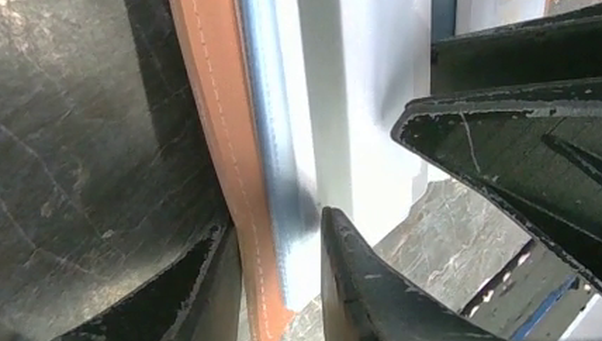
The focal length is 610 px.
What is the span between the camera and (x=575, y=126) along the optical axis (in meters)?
0.136

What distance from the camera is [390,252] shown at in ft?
0.714

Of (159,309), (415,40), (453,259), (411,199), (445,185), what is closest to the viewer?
(159,309)

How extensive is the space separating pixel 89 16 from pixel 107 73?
0.038ft

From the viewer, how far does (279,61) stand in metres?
0.129

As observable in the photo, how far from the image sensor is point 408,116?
14.9cm

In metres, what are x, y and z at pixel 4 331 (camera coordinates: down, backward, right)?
(0.032, -0.119, -0.058)

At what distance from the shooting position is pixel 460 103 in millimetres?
141

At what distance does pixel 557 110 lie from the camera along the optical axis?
13.3 centimetres

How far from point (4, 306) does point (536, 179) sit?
12.1 cm

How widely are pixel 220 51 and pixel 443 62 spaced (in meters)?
0.074

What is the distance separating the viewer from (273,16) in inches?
4.88

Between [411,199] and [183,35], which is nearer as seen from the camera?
[183,35]

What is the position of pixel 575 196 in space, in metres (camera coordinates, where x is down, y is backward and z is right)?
(0.006, -0.148, 0.066)

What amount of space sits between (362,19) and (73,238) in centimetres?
8.1

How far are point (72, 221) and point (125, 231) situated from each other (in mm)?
13

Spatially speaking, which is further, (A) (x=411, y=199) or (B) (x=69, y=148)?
(A) (x=411, y=199)

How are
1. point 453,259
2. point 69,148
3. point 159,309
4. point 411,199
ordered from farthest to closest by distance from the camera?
point 453,259 > point 411,199 > point 69,148 > point 159,309

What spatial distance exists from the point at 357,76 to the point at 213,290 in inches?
2.92

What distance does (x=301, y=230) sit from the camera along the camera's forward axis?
0.503 ft

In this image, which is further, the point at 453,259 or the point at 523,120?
the point at 453,259

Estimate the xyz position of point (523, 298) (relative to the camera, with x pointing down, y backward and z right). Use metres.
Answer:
(0.070, -0.341, 0.123)

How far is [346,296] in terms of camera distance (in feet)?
0.302
